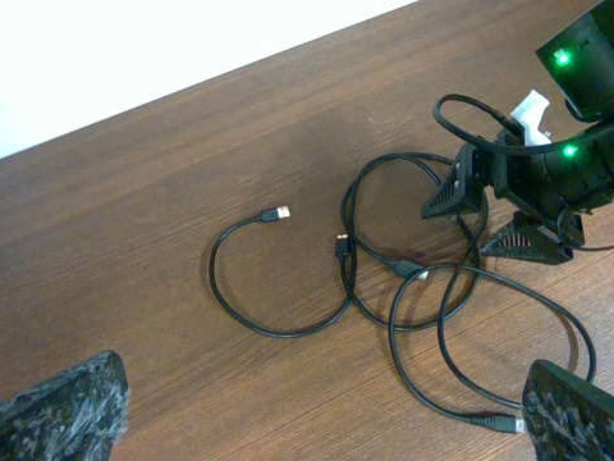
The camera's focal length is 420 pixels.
Measured from the camera, the spot at pixel x=109, y=323 is 45 cm away.
When the spot at pixel x=488, y=292 and the spot at pixel x=441, y=42 are compared by distance to the camera, the closer is the spot at pixel x=488, y=292.
The range from the camera to the spot at pixel x=362, y=437 is 37 cm.
